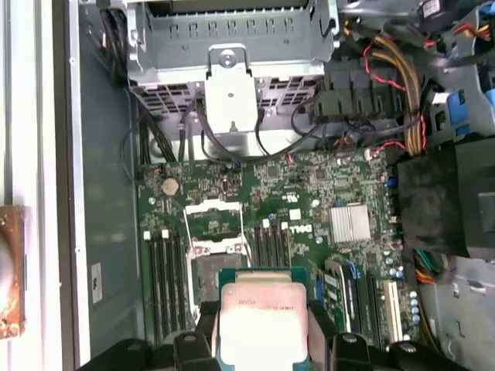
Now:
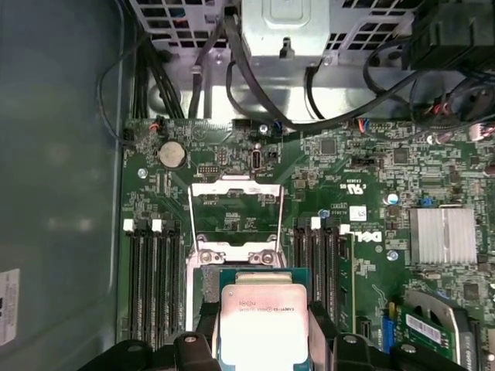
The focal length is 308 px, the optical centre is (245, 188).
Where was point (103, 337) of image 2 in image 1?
[136, 309]
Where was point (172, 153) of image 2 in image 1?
[170, 186]
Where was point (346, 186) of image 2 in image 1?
[286, 197]
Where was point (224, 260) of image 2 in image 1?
[210, 253]
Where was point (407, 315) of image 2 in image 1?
[325, 275]
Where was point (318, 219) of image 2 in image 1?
[267, 220]
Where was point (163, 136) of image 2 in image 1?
[163, 174]
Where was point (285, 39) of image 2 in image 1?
[231, 122]
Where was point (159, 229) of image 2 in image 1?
[167, 236]
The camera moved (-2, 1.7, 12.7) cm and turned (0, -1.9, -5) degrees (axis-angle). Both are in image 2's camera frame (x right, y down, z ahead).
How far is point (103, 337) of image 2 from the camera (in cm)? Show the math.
Same point in image 1: (136, 309)
Lens distortion: small
Without the rotation = (136, 309) rotated by (0, 1.9, 5) degrees = (137, 298)
Shift in y = 298 - 337 = -39 px
Pixels from centre = 298 - 188 = 110 px
Depth = (focal length · move down - pixels from centre · move ahead) / shift = (308 · 1.7 - 110 · 12.7) / (-39) = (523.6 - 1397) / (-39) = -873.4 / (-39) = 22.4 cm
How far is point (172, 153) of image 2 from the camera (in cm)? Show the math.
Same point in image 1: (170, 186)
Lens distortion: small
Without the rotation = (170, 186) rotated by (0, 1.9, 5) degrees = (181, 180)
Shift in y = 180 - 153 = 27 px
Pixels from centre = 180 - 188 = -8 px
Depth = (focal length · move down - pixels from centre · move ahead) / shift = (308 · 1.7 - (-8) · 12.7) / 27 = (523.6 - (-101.6)) / 27 = 625.2 / 27 = 23.2 cm
